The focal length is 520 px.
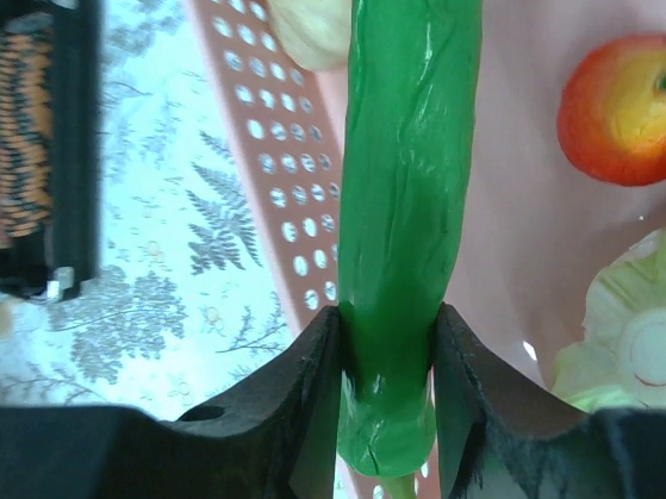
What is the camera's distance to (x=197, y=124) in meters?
0.319

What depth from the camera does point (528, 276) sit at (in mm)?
242

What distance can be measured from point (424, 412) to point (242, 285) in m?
0.202

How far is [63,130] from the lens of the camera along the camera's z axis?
327 mm

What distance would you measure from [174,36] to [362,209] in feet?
0.833

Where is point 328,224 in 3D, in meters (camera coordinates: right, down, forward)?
(-0.002, -0.012, 0.249)

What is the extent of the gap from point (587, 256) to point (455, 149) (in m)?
0.152

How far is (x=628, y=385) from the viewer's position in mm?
162

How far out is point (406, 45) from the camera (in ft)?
0.330

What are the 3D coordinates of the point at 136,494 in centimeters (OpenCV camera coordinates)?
(-1.4, 1.7, 3.8)

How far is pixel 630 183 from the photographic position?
0.610 ft

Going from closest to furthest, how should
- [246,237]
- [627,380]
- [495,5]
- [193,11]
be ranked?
[627,380] → [193,11] → [495,5] → [246,237]

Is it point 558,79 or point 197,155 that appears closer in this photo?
point 558,79

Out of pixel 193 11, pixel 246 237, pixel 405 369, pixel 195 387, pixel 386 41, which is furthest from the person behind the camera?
pixel 195 387

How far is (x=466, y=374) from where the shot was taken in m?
0.089

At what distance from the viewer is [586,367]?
185 mm

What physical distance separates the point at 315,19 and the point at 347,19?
14 millimetres

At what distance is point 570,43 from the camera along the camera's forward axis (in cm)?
22.0

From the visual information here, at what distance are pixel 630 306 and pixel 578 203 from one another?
6.9cm

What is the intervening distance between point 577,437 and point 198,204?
309 millimetres

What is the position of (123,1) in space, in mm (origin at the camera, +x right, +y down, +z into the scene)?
(-127, -152, 331)

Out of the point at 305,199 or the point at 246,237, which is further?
the point at 246,237

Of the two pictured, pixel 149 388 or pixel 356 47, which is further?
pixel 149 388
